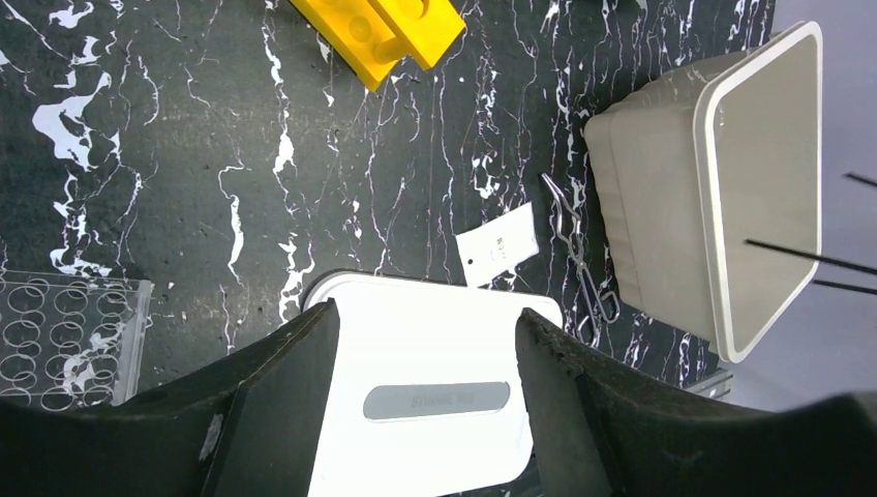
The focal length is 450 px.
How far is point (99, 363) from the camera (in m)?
0.286
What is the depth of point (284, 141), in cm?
32.2
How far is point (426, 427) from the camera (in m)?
0.421
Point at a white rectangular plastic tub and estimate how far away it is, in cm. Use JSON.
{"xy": [704, 147], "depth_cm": 35.4}
